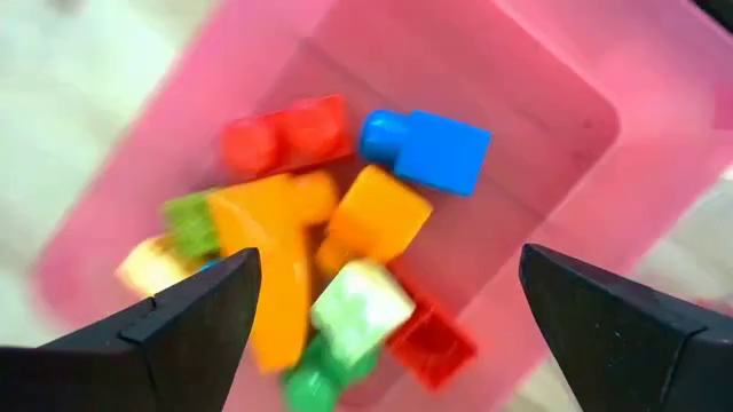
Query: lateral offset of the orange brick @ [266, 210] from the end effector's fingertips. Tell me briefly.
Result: Should be 58 millimetres to the left.
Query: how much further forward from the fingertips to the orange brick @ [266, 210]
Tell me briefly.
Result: Something like 71 millimetres.
